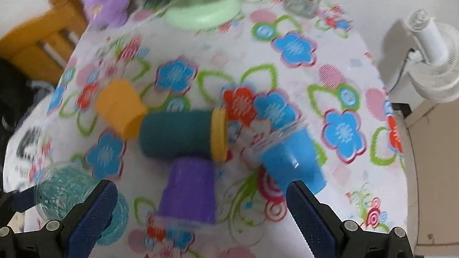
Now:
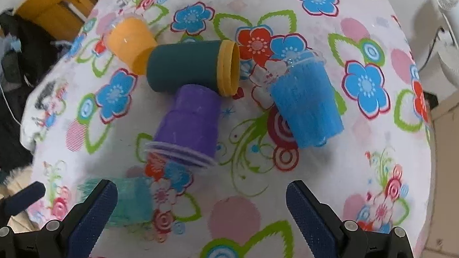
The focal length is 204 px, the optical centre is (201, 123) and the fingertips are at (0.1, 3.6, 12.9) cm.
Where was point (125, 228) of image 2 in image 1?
out of view
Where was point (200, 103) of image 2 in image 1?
[197, 176]
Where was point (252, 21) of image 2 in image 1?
[235, 78]
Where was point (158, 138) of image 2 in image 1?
[161, 211]
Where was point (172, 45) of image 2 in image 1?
[162, 113]
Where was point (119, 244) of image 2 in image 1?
out of view
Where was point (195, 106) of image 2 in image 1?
[193, 179]
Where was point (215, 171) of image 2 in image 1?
[214, 228]
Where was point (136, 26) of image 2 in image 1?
[124, 91]
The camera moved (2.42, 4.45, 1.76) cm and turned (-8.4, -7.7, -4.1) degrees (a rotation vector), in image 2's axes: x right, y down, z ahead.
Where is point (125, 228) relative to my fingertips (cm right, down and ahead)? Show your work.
Same point in image 1: out of view, so can't triangulate
Depth by eye ~ 23.5 cm
Right of the camera ~ -10.2 cm
Down from the camera ~ 14.2 cm
From the fingertips = (right, down, depth) - fingertips = (-10.2, 14.2, 23.5) - (0.1, 3.6, 12.9) = (-10.3, 10.6, 10.6) cm
Would the fingertips close on that exact spot? no
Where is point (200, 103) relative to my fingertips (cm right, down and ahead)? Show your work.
Same point in image 1: (197, 176)
Lens distortion: small
Corrected for the turn = (197, 176) rotated by (8.4, 7.7, 4.1) degrees = (222, 146)
Shift in y = 146 - 103 = 43 px
Pixels from centre = 146 - 123 = 23 px
Depth = (focal length * move down - pixels from centre * move ahead) / shift = (204 * 4.45 - 23 * 1.76) / 43 = (907.8 - 40.48) / 43 = 867.32 / 43 = 20.2 cm
Right of the camera = (x - centre x) * depth / focal length = (200 - 201) * 20.2 / 204 = -0.1 cm
Down from the camera = (y - centre y) * depth / focal length = (103 - 123) * 20.2 / 204 = -2.0 cm
From the fingertips = (right, down, depth) - fingertips = (-0.1, -2.0, 20.2) - (0.1, 3.6, 12.9) = (-0.2, -5.6, 7.3) cm
Would the fingertips close on that exact spot? no
